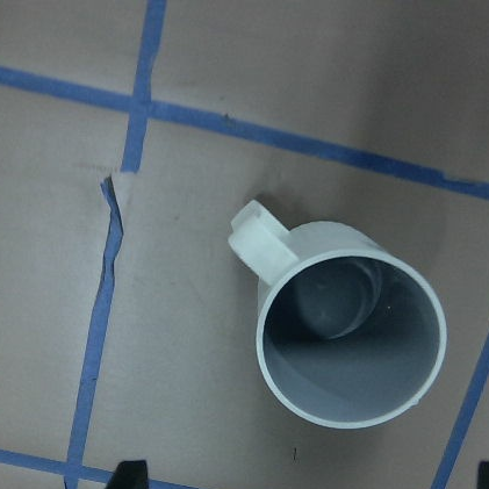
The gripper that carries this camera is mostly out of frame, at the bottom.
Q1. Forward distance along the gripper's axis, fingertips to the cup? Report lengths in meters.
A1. 0.175 m

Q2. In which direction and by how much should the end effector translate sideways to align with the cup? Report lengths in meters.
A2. 0.039 m right

